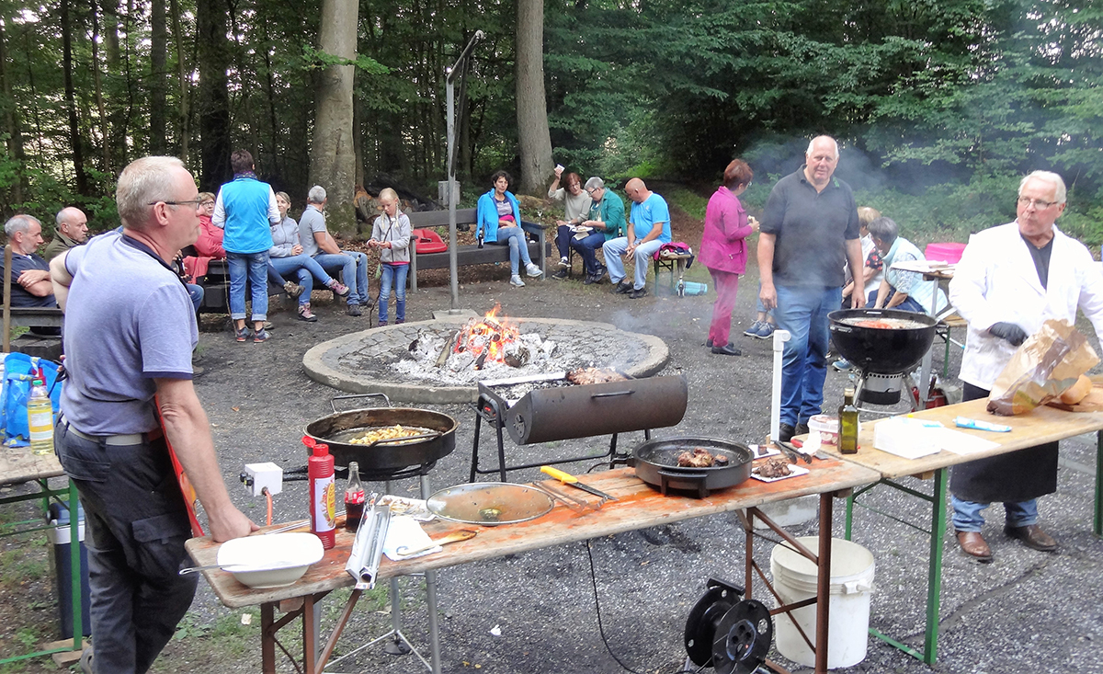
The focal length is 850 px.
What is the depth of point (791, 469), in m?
3.193
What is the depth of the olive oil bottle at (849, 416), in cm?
341.2
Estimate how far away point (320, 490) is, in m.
2.457
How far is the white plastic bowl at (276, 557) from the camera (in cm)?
224.8
